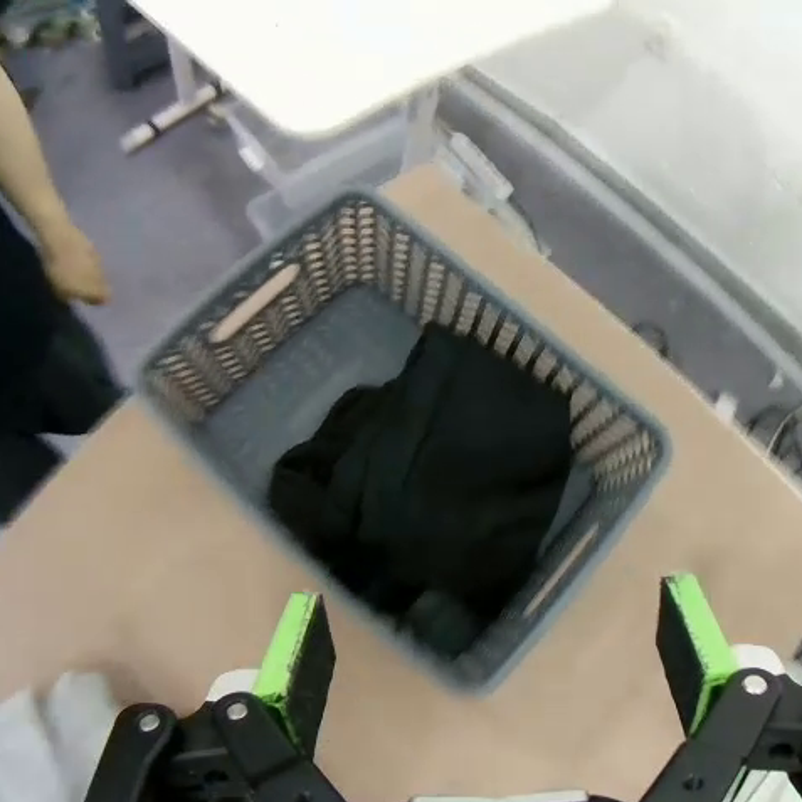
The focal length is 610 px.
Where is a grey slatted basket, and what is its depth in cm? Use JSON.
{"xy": [617, 441], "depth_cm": 44.0}
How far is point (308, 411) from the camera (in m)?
0.48
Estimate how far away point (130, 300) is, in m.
1.38
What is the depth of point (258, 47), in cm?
62.6
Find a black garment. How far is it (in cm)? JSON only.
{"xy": [432, 480], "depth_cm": 35.8}
